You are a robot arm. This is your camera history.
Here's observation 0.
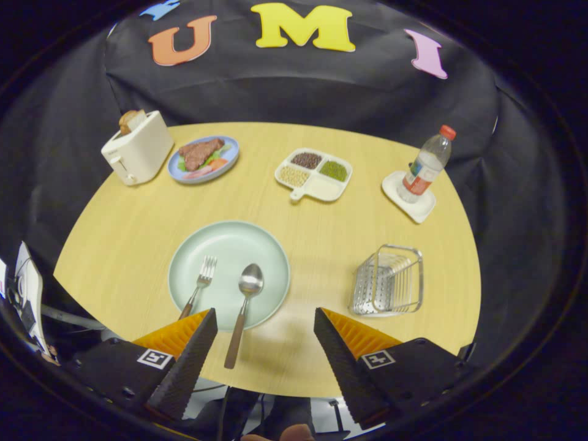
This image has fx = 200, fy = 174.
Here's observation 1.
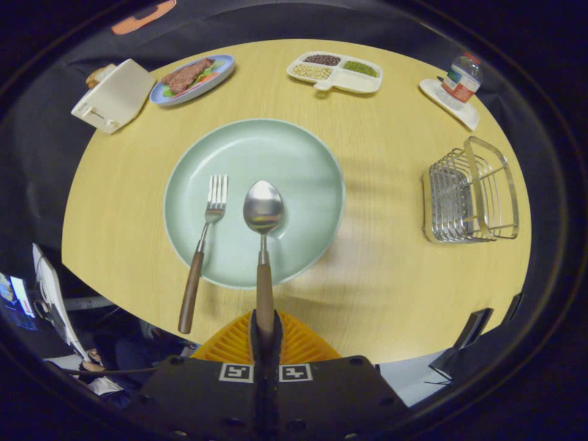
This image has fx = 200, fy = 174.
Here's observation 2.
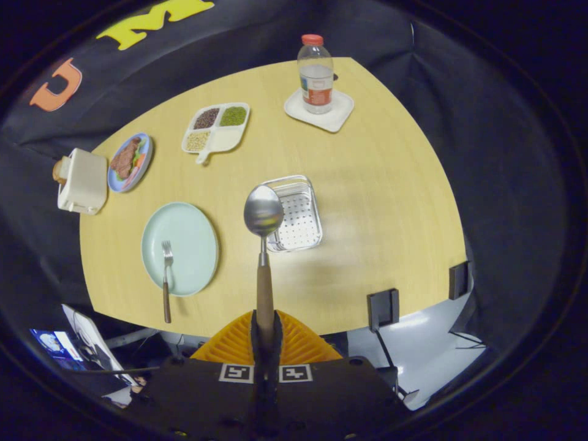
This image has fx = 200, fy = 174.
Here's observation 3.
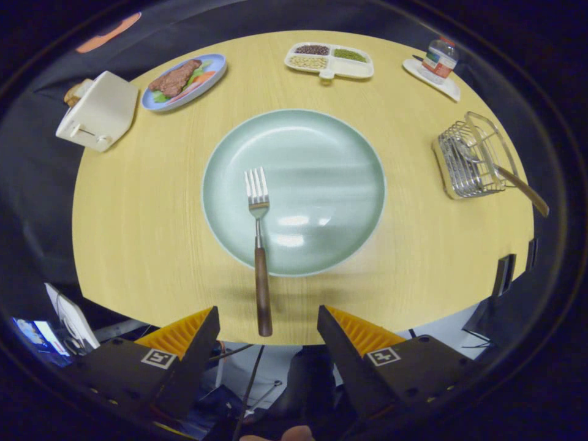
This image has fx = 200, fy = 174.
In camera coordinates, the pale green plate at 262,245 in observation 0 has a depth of 12.8 inches.
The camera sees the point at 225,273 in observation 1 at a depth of 7.8 inches.
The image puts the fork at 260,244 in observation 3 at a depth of 7.8 inches.
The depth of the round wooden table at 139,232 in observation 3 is 9.5 inches.
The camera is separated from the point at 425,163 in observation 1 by 8.4 inches.
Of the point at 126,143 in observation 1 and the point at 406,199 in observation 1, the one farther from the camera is the point at 126,143 in observation 1.
